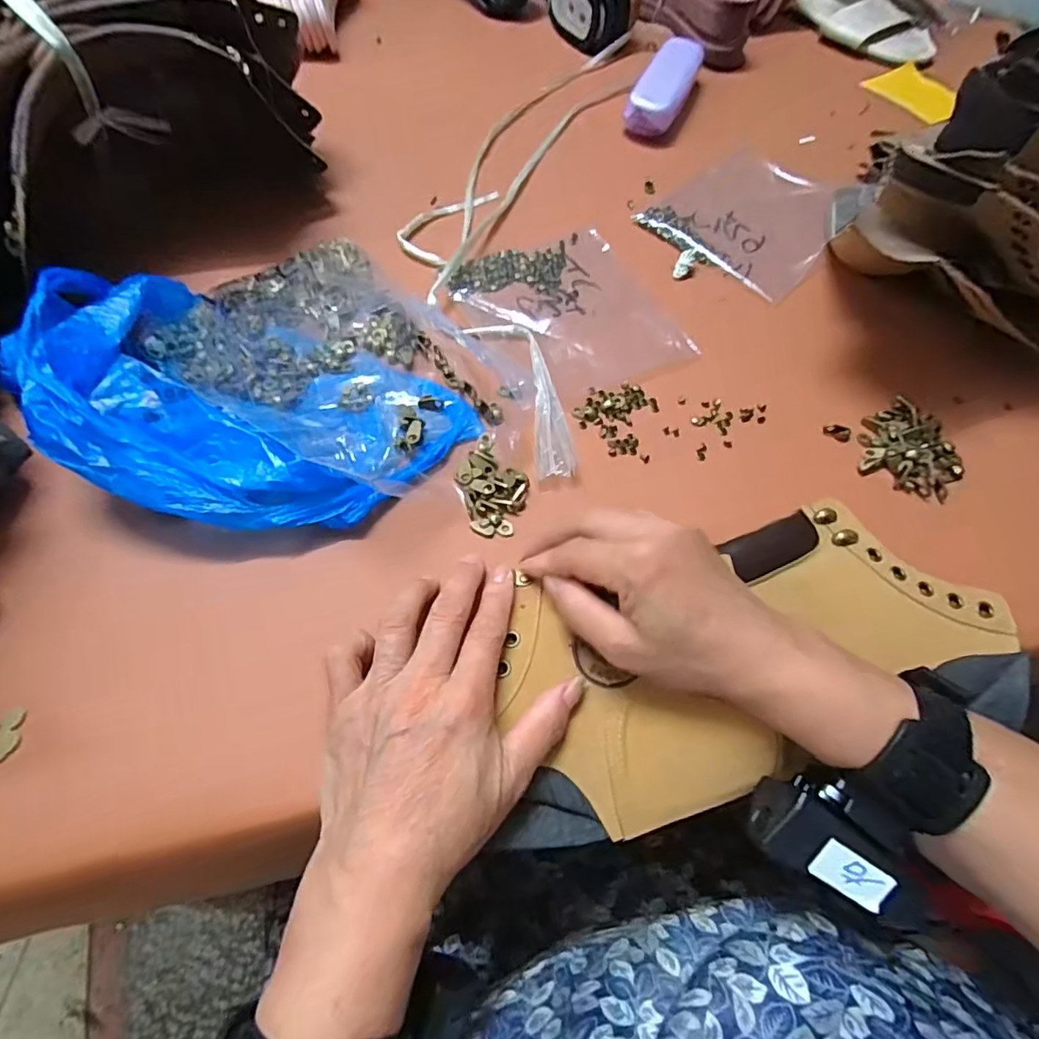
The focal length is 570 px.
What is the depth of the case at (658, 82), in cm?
54.8
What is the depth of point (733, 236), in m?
0.475
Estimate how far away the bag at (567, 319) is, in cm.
41.8
